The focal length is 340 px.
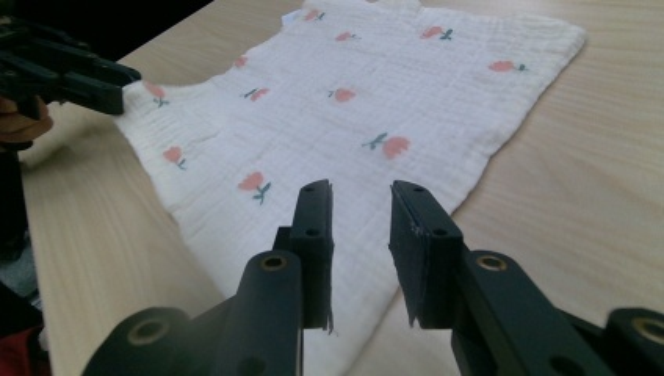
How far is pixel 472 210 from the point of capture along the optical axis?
0.166 metres

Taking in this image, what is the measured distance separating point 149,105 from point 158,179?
77mm

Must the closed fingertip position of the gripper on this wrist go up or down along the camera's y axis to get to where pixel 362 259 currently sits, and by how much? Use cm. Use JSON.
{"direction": "down", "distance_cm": 2.9}

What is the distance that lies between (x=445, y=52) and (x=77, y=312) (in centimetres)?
30.2

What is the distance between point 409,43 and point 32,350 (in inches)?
15.60

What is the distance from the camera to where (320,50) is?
31.6 centimetres

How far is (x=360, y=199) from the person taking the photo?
0.626ft

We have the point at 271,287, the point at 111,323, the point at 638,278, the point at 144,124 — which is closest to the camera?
the point at 271,287

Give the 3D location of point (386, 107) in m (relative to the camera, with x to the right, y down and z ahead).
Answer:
(0.038, -0.056, 0.236)

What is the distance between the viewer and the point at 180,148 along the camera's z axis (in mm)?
284

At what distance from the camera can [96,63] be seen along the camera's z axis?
0.283 meters

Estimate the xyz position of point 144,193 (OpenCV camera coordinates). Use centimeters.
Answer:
(-14.2, 0.5, 25.9)

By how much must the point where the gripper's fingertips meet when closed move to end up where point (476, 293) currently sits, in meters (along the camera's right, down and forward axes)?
(0.018, 0.013, -0.051)

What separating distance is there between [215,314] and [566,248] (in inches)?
5.68

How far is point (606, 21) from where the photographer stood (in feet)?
0.742

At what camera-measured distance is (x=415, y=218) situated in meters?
0.081

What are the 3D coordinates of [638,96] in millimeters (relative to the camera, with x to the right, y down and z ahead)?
(164, -49, 181)

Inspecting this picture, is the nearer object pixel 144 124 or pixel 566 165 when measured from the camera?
pixel 566 165

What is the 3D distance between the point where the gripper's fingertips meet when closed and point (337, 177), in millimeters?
96

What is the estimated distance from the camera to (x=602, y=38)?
218mm

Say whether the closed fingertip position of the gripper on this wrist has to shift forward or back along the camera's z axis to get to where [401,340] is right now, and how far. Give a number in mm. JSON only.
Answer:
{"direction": "forward", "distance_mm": 26}

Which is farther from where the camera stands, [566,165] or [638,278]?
[566,165]

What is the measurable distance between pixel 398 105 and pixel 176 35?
0.400 metres

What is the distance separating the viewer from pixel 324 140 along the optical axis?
233 millimetres

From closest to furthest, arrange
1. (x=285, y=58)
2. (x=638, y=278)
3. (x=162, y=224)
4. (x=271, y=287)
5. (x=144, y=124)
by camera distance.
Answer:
(x=271, y=287)
(x=638, y=278)
(x=162, y=224)
(x=144, y=124)
(x=285, y=58)

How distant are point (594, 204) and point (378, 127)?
123mm
